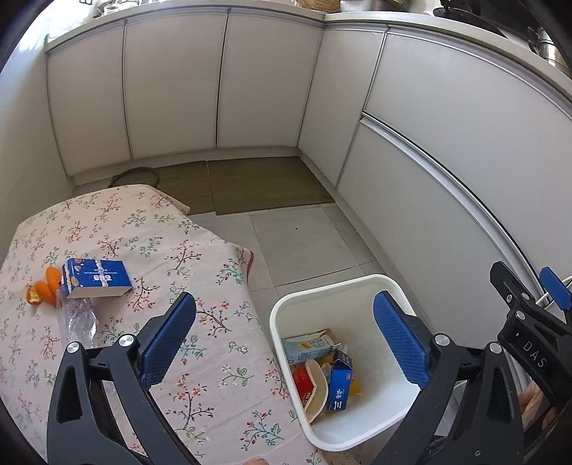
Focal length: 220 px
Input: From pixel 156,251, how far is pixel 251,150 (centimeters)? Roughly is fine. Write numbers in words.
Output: eighty-three centimetres
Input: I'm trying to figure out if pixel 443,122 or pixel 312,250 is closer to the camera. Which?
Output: pixel 443,122
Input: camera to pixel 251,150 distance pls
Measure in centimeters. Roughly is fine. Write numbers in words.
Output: one hundred one centimetres
